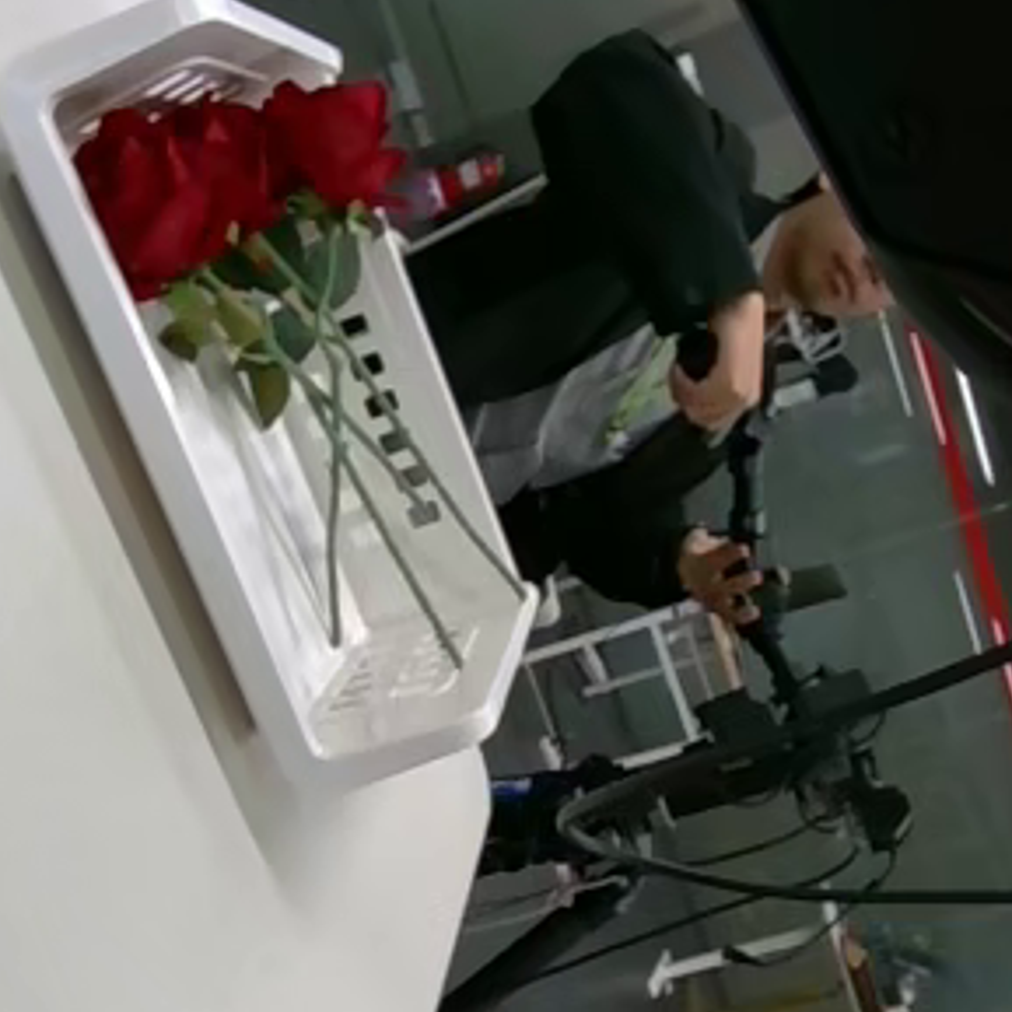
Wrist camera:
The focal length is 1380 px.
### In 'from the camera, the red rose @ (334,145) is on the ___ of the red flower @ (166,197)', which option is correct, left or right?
Right

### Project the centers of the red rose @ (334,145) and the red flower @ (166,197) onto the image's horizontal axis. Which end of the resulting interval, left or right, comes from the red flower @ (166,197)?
Left

